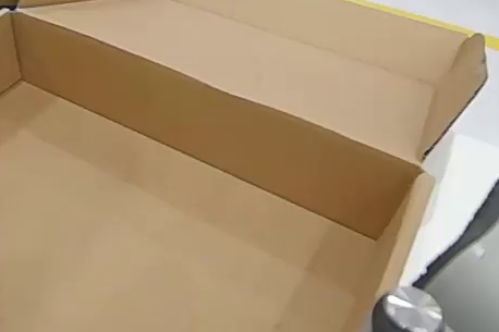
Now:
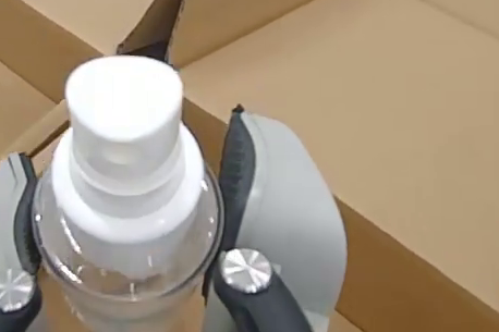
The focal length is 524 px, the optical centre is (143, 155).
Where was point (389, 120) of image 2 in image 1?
[140, 27]
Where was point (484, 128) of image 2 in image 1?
[194, 34]
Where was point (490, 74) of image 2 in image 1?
[210, 23]
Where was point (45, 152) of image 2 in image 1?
out of view
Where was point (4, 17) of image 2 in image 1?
out of view
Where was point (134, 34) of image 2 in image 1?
out of view
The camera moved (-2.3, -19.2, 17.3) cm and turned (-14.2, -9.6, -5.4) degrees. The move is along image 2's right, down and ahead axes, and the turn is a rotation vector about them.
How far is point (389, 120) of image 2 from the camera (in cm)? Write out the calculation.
Same point in image 1: (140, 27)
Lens distortion: too large to triangulate
Depth ≈ 22.1 cm
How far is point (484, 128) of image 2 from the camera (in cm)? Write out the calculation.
Same point in image 1: (194, 34)
Lens distortion: too large to triangulate
Depth ≈ 22.9 cm
